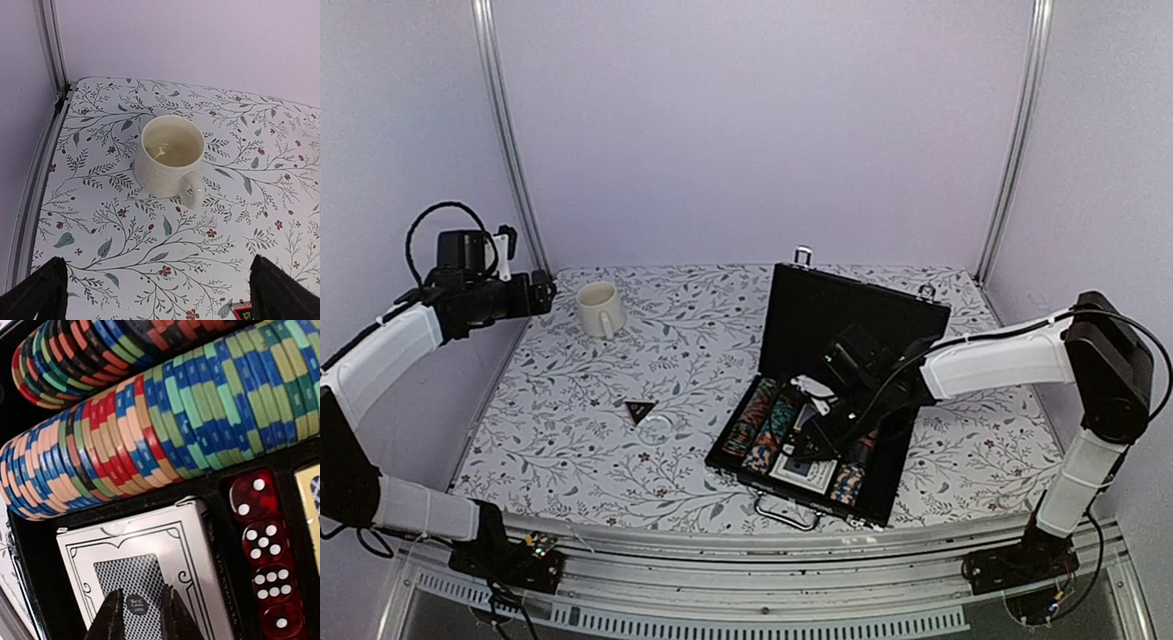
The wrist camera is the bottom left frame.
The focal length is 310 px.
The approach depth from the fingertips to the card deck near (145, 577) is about 0.013 m.
